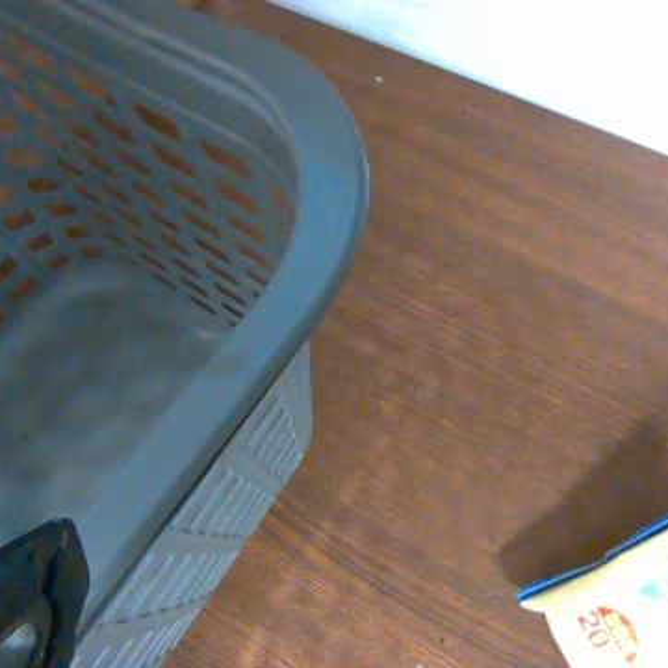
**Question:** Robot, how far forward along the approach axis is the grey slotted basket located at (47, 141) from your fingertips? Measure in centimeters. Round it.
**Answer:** 28cm

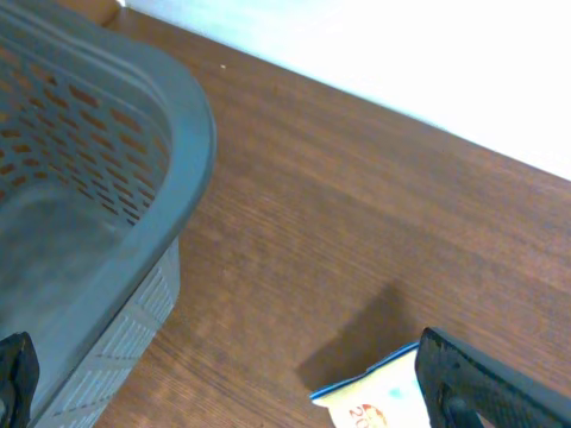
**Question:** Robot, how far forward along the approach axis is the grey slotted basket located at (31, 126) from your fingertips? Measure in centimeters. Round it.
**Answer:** 29cm

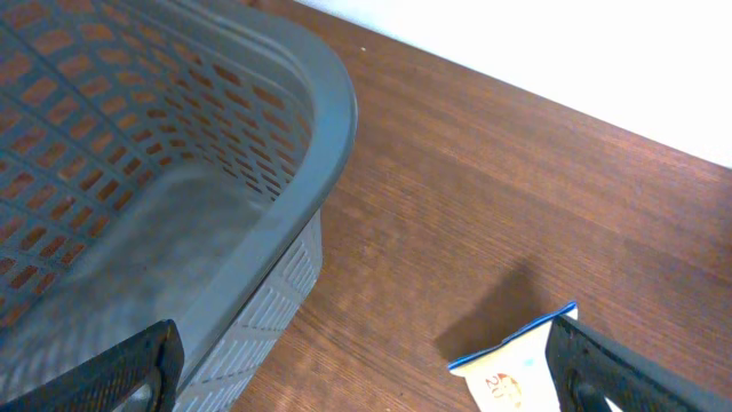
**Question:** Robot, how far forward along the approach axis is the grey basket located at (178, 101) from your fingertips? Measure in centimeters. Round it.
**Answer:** 28cm

